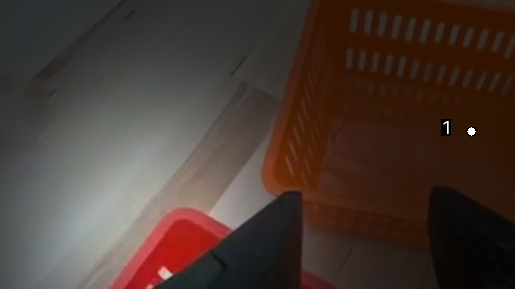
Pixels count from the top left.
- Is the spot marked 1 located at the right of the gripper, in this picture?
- yes
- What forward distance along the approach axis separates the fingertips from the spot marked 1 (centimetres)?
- about 14.1 centimetres
